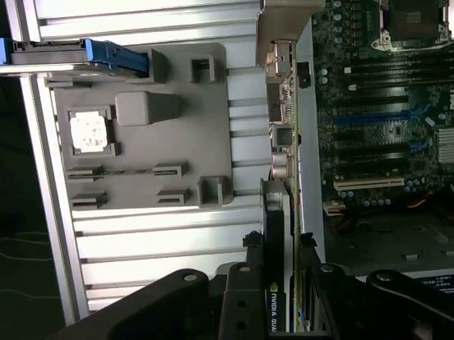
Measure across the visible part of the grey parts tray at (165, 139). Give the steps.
True size ≈ 21.6 cm
Opposite edges: (59, 132), (227, 122)
Apparent size = sqrt((227 - 59)^2 + (132 - 122)^2) = 168 px
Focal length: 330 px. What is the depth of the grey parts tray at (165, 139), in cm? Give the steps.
Depth = focal length * true size / apparent size = 330 * 21.6 / 168 = 42.4 cm
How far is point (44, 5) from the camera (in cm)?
39.9
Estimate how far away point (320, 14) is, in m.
0.382
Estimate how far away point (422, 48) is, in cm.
38.8
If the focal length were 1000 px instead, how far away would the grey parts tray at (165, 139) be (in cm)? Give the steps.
Depth = focal length * true size / apparent size = 1000 * 21.6 / 168 = 128.6 cm
